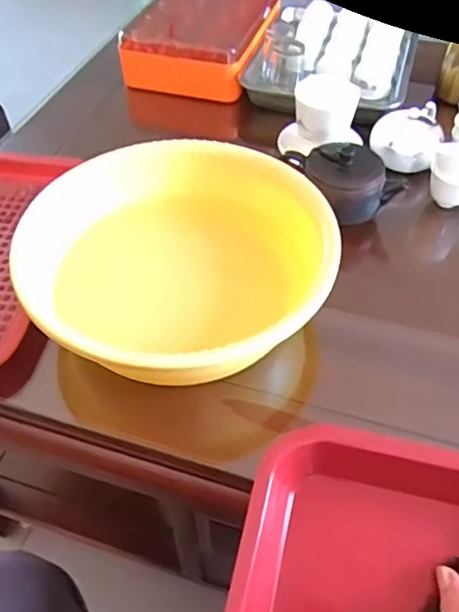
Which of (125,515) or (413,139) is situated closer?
(413,139)

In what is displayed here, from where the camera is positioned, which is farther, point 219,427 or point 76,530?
point 76,530

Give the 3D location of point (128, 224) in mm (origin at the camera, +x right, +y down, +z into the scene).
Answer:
(-103, -82, 572)

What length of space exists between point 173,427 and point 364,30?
2.181 feet

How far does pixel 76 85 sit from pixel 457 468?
69.4cm

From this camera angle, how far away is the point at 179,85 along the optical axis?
830 mm

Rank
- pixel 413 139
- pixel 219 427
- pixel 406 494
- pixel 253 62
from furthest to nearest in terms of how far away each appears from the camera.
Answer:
pixel 253 62 → pixel 413 139 → pixel 219 427 → pixel 406 494

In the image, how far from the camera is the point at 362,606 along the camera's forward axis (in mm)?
431

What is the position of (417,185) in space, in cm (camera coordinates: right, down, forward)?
(24.1, -15.5, 72.5)

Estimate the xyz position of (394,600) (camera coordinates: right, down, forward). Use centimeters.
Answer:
(12.4, 22.2, 42.7)

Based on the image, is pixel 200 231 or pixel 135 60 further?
pixel 135 60

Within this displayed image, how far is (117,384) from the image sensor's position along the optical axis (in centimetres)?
54.8

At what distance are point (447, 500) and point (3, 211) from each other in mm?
557

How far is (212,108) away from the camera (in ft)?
2.750

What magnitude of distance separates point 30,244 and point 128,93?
440 millimetres

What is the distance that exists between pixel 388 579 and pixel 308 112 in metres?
0.496

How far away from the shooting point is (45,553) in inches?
36.65

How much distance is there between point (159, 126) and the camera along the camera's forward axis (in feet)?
2.954

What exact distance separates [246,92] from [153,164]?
1.016ft

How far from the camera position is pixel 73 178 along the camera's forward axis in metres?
0.551

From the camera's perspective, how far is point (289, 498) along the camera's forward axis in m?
0.446

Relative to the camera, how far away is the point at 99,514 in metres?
0.853

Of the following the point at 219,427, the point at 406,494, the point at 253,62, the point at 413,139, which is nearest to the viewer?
the point at 406,494
